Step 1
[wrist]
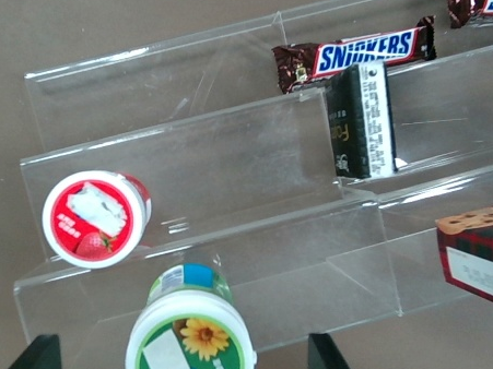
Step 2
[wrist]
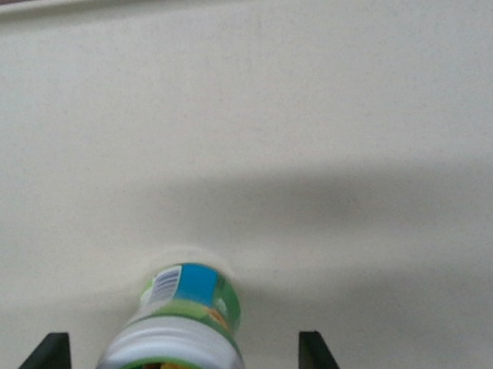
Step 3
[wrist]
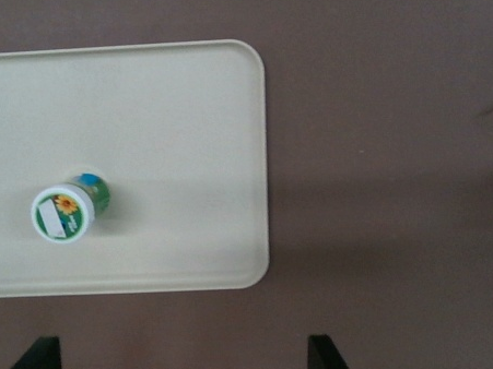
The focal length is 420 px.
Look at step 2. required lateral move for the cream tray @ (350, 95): right
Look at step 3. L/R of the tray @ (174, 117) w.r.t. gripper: left
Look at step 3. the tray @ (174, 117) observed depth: 17.1 inches
